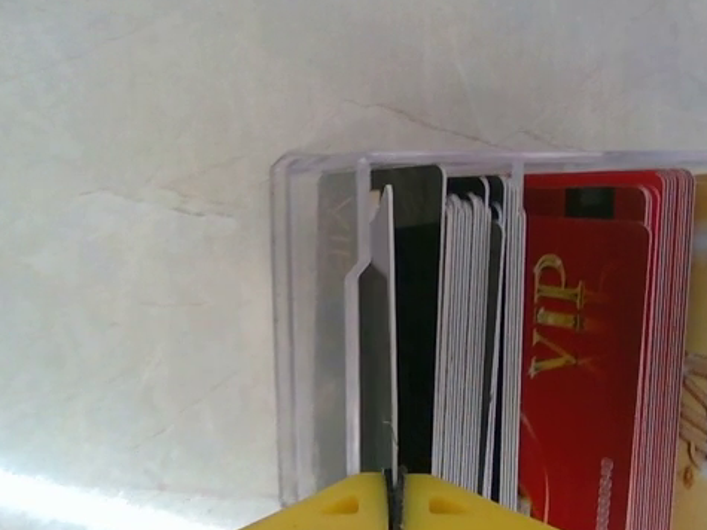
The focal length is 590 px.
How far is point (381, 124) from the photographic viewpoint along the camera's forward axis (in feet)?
0.559

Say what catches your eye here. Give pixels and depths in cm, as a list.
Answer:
- card rack (307, 314): 17.3 cm

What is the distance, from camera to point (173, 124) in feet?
0.531

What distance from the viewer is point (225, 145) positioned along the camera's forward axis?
164 mm

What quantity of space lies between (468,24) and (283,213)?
0.077m

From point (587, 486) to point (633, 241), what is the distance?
0.056 m

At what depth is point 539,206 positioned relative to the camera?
0.134 meters

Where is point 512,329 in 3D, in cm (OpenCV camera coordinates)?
(3.4, 1.4, 12.2)

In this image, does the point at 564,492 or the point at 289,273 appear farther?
the point at 289,273

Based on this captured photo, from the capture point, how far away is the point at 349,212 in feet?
0.560

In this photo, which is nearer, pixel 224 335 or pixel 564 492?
pixel 564 492

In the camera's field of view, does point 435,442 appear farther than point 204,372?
No

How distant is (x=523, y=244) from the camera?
0.122 m

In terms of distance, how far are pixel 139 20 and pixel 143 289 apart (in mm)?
71

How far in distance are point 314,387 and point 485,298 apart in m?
0.074

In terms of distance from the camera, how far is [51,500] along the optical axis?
0.546 feet

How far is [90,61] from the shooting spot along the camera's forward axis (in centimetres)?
15.7

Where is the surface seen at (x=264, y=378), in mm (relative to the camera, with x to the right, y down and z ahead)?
(-26, 34, 172)
